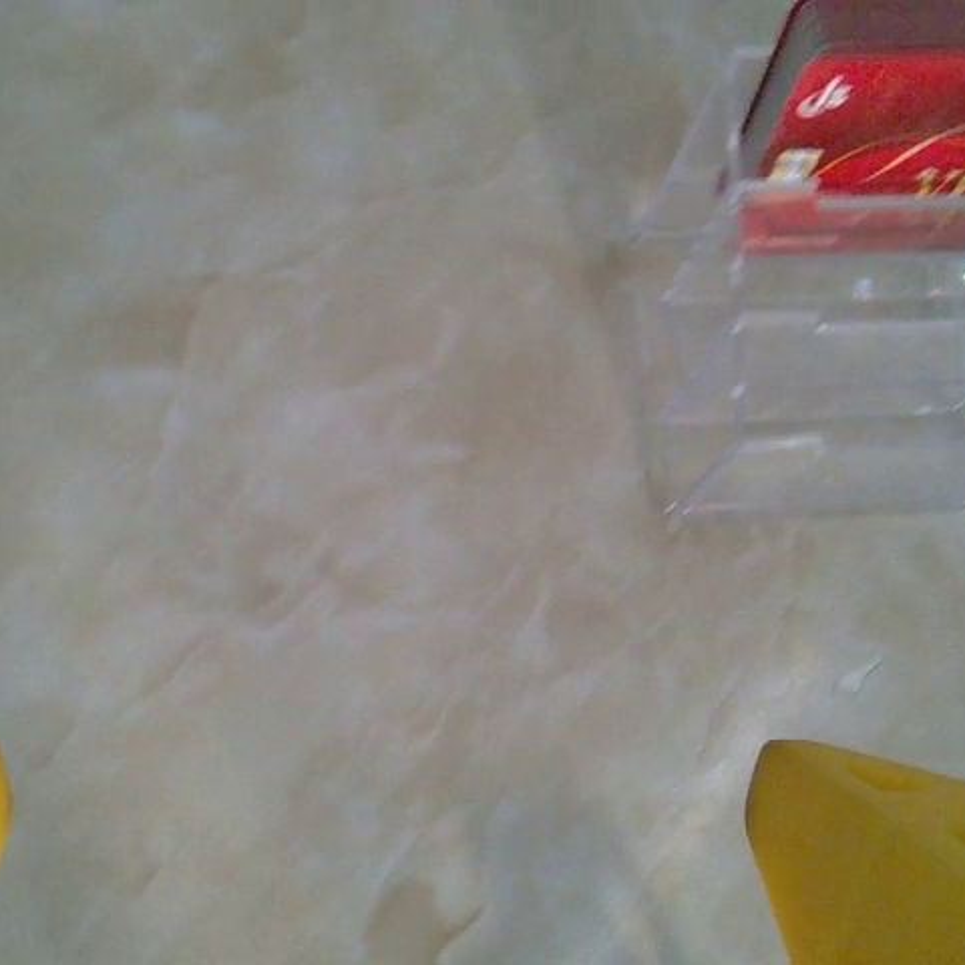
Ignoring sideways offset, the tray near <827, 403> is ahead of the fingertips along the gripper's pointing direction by 6.9 inches.
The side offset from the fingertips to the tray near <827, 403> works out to 5.8 inches to the right.
